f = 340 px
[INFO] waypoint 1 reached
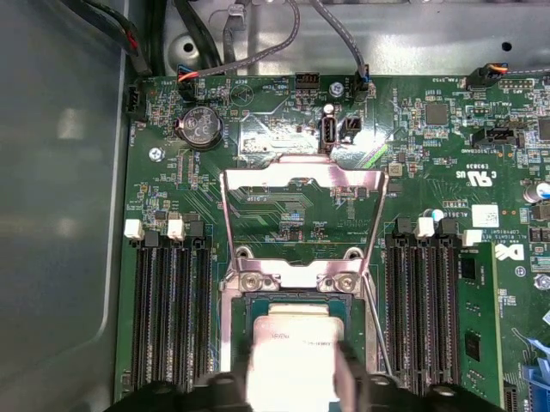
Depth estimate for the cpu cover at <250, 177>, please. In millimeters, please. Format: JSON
{"value_mm": 127}

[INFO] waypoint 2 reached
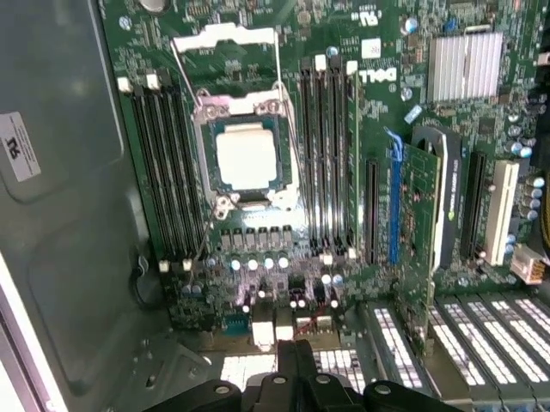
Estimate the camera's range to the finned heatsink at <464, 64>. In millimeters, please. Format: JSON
{"value_mm": 227}

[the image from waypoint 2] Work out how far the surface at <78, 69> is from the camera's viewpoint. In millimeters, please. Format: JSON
{"value_mm": 207}

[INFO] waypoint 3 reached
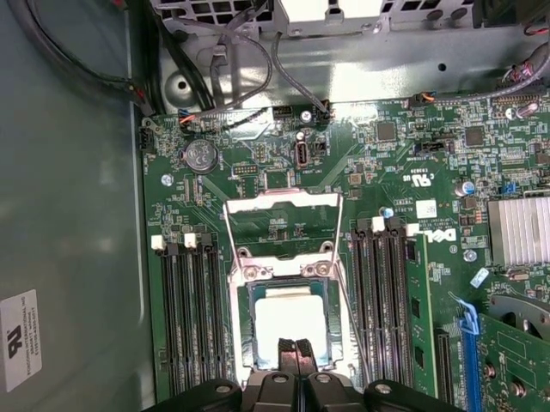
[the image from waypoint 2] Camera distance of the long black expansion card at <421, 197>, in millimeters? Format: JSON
{"value_mm": 218}

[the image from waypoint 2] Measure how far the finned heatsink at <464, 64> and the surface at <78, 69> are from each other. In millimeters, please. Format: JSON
{"value_mm": 250}

